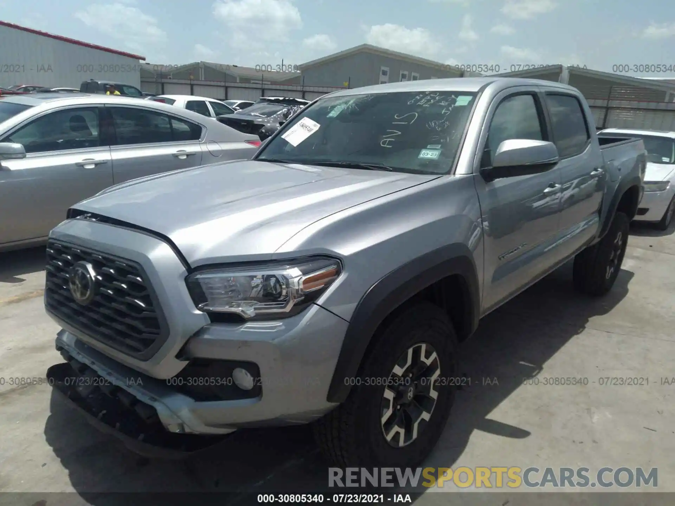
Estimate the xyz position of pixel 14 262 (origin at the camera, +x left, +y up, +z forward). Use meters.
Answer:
(3.32, -0.10, 5.48)

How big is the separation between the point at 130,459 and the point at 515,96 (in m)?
3.06

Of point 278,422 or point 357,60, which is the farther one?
point 357,60

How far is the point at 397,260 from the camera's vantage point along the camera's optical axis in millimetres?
2223

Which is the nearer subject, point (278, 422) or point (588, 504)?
point (278, 422)

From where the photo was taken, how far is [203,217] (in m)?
2.19

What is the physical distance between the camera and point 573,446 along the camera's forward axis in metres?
2.88

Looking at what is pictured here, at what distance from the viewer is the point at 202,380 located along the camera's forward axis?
6.60 ft

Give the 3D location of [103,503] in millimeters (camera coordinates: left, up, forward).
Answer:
(1021, -1093, 2328)

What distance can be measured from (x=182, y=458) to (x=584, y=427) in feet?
7.39

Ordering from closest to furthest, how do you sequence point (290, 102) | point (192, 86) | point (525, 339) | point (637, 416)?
1. point (637, 416)
2. point (525, 339)
3. point (290, 102)
4. point (192, 86)

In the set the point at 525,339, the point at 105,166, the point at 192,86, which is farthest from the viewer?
the point at 192,86

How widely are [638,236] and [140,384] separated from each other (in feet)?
26.8

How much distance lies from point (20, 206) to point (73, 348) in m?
3.06

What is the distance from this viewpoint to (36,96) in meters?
5.51

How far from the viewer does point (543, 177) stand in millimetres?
3406

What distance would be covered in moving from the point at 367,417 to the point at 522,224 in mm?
1622

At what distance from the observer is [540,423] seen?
3.07m

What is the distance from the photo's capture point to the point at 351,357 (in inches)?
79.4

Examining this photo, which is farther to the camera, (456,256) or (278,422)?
(456,256)

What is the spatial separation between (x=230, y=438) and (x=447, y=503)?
3.40 ft

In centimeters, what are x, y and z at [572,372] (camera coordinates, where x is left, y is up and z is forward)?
(-163, -83, 369)

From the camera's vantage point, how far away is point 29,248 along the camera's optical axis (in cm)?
586
